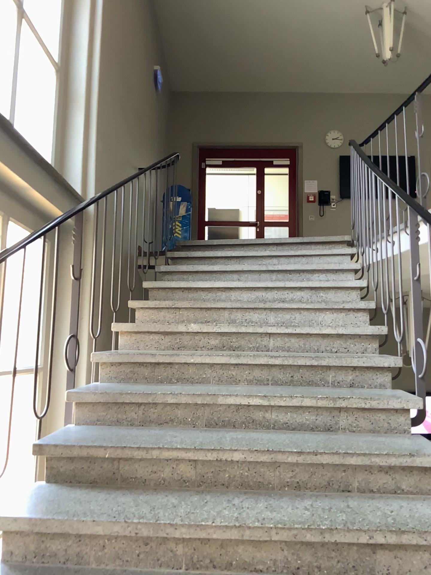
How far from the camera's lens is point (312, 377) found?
2.44m

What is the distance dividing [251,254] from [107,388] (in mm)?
2179

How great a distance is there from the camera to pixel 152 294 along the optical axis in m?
3.33

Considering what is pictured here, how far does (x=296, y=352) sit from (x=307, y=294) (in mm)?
704

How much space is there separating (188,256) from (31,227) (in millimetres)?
1686

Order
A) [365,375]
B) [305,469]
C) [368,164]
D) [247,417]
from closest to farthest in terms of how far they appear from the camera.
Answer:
[305,469] < [247,417] < [365,375] < [368,164]

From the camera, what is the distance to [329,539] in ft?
4.87

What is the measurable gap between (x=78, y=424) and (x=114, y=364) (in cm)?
44

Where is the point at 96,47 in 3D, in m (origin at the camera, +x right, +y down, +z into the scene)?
(-0.87, -1.73, 3.53)

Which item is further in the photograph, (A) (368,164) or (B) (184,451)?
(A) (368,164)

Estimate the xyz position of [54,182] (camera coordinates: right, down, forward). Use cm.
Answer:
(-91, -56, 271)

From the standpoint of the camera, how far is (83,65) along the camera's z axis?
3479mm

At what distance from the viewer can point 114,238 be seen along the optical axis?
3213 millimetres

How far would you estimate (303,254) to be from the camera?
13.3ft

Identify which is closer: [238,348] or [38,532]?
[38,532]

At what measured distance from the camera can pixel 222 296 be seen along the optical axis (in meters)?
3.20

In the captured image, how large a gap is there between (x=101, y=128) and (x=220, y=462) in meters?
2.87

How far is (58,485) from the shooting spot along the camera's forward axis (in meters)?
1.86

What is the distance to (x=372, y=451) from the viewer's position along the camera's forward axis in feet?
5.96

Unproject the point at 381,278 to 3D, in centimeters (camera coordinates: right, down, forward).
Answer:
(94, -2, 269)

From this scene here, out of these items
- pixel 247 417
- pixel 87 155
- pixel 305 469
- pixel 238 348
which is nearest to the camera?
pixel 305 469

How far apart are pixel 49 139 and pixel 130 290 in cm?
148

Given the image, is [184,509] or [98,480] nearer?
[184,509]
